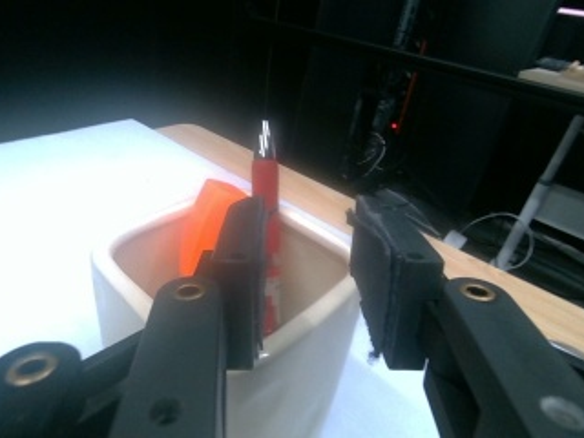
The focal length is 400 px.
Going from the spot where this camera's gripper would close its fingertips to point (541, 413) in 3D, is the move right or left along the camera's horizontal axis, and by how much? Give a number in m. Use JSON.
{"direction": "right", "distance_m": 0.024}

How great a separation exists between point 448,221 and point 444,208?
0.06 m

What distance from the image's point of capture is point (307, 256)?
0.17m

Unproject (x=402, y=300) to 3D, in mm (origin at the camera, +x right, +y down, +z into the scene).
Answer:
(21, 15, 76)

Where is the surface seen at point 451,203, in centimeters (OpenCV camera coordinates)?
(64.9, -6.3, 163.5)

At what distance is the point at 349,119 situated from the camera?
1.50 meters

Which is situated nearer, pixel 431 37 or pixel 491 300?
pixel 491 300

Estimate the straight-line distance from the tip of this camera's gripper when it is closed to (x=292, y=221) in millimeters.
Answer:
55

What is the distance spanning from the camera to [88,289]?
0.857 feet

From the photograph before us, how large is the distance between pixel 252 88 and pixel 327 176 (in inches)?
17.16

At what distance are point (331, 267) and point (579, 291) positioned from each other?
5.808ft

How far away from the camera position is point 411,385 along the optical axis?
23.4cm

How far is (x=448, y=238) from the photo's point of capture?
1.60 m

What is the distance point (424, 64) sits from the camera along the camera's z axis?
945 mm

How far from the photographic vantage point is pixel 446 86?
159.5 cm

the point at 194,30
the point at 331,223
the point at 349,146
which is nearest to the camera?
the point at 331,223

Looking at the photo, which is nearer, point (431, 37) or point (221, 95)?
point (221, 95)

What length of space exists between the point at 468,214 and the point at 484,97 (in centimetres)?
44.7

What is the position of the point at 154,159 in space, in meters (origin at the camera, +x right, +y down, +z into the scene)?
(-0.155, -0.067, 0.441)

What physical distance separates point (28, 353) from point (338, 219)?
14.92 inches

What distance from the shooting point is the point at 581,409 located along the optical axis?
47mm

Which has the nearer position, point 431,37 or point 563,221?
point 563,221

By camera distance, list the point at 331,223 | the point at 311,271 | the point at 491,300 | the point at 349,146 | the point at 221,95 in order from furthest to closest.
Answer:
the point at 349,146 > the point at 221,95 > the point at 331,223 > the point at 311,271 > the point at 491,300

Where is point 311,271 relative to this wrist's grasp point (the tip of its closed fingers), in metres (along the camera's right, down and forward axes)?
(0.003, 0.015, 0.056)

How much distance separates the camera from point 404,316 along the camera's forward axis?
0.08 meters

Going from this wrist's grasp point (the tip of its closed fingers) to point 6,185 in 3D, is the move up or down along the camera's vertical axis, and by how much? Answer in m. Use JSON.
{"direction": "up", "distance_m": 0.038}

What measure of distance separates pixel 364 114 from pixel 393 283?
1780 millimetres
